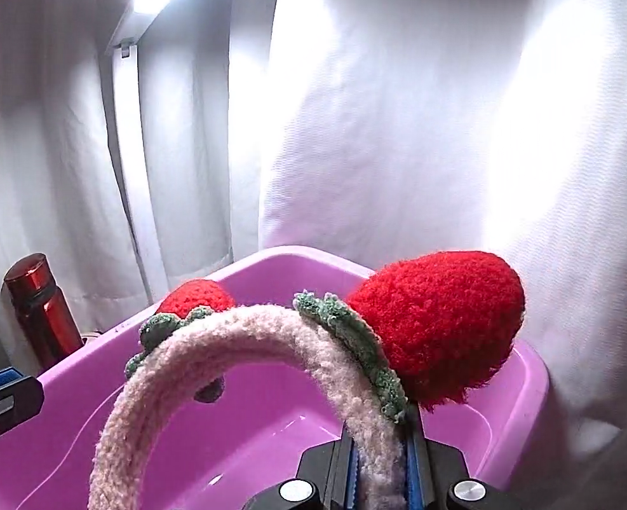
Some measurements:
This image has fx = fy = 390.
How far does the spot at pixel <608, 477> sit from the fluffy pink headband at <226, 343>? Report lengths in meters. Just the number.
0.325
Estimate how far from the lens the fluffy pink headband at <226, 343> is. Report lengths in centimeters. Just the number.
13.0
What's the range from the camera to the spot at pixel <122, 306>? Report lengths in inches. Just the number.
20.5
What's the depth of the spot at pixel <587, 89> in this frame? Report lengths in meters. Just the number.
0.142
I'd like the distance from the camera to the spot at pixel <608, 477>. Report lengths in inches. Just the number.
8.6
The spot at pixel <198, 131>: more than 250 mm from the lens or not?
Yes.
